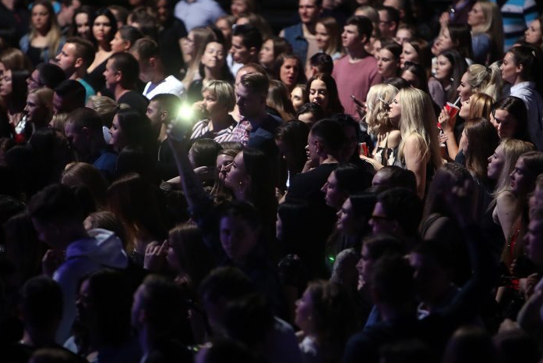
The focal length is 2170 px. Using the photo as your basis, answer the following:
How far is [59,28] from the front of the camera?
78.2ft

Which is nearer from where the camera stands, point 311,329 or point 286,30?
point 311,329

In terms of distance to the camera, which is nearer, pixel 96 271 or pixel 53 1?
pixel 96 271

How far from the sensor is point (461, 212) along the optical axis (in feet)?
29.6

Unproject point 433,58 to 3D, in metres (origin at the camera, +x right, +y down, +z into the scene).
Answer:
(1.46, -1.11, 19.47)

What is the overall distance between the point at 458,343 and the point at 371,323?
1.74m

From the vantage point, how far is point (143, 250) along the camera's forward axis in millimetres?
11561

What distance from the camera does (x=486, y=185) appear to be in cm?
1358

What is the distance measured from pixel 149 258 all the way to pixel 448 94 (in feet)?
23.9

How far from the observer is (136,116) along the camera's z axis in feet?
46.6

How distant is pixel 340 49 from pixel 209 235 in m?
10.6

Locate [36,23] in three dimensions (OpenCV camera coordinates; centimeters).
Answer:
(-245, -164, 2259)

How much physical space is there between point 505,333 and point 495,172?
4820mm

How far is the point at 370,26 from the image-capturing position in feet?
63.3

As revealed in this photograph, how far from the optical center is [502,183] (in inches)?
499

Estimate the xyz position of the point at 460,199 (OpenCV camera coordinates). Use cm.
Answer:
(78, 7, 897)

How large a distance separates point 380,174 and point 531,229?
2.62 metres

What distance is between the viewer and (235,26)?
20478 millimetres

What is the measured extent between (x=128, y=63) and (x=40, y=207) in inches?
289

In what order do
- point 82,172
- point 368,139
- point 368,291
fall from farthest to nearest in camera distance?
point 368,139 → point 82,172 → point 368,291

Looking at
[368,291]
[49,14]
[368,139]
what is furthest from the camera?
[49,14]

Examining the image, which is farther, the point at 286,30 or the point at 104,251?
the point at 286,30

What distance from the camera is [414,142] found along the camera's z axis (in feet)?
46.0
